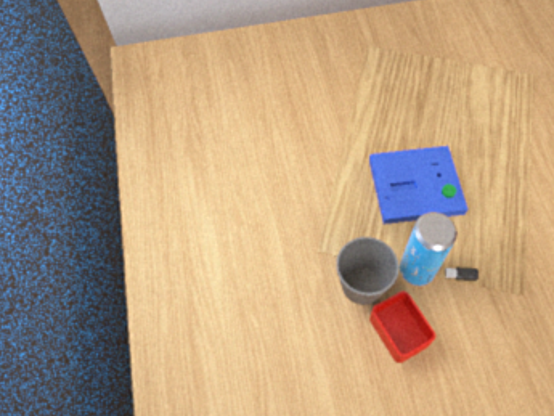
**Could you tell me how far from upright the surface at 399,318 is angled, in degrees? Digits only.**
90

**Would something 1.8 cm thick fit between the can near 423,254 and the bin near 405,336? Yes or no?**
yes

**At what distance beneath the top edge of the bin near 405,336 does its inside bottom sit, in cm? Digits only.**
3.5

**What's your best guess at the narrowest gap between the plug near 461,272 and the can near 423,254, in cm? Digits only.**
1.3

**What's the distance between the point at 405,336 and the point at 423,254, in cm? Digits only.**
13.1

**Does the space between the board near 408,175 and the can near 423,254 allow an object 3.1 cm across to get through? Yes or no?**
yes

